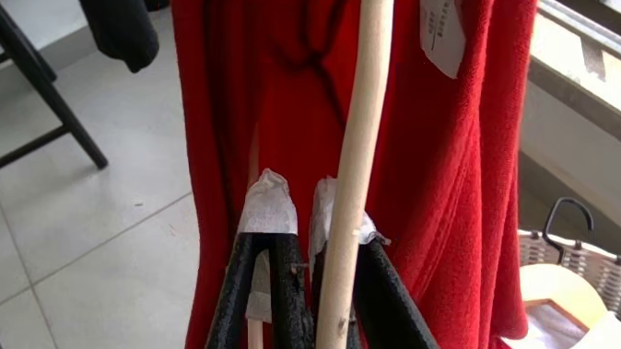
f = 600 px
The z-distance from the camera to the spot at (87,53) is 157.6 centimeters.
distance from the spot at (577,185) to the spot at (14,332) is roughly 102.2 centimeters
Taking depth into account, the spot at (140,298) and the spot at (140,243) are 12.7 centimeters apart.
